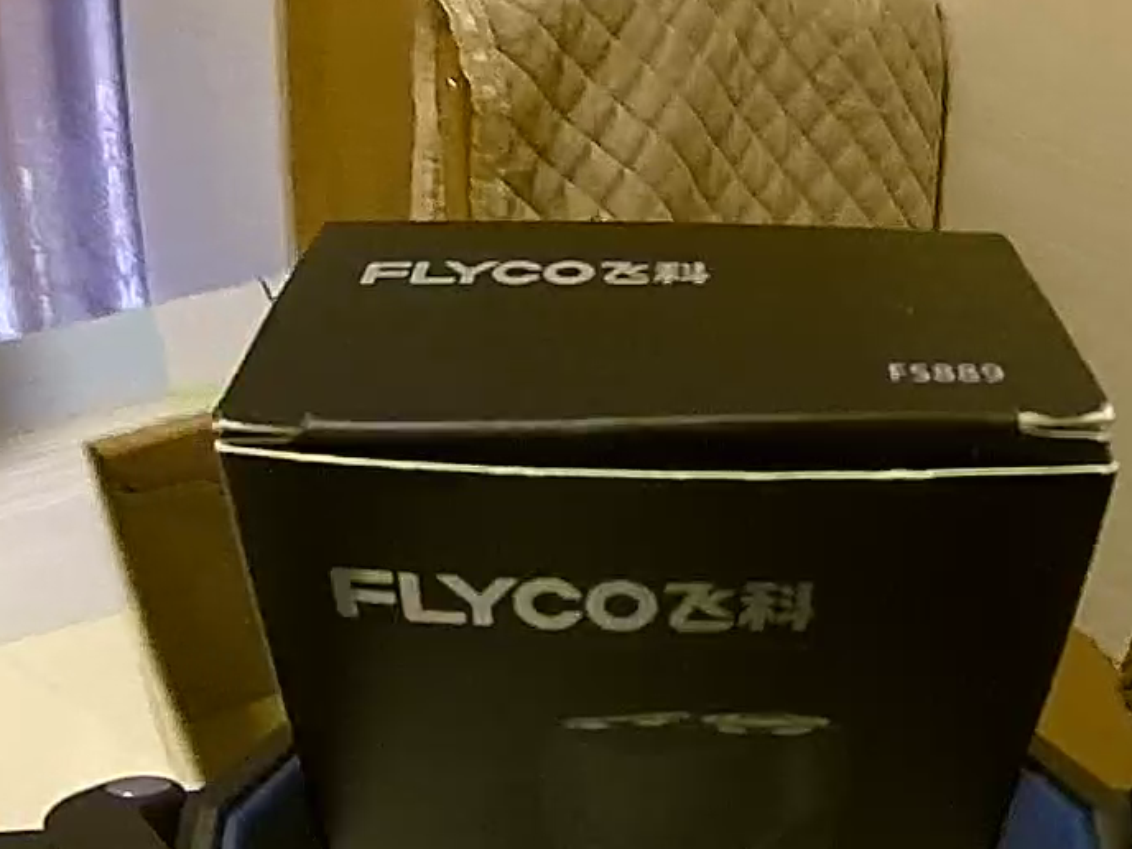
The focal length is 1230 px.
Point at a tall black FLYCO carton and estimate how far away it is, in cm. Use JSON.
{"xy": [670, 563], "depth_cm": 9.5}
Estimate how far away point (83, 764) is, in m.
0.415
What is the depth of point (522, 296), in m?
0.104
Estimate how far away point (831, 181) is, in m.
0.897
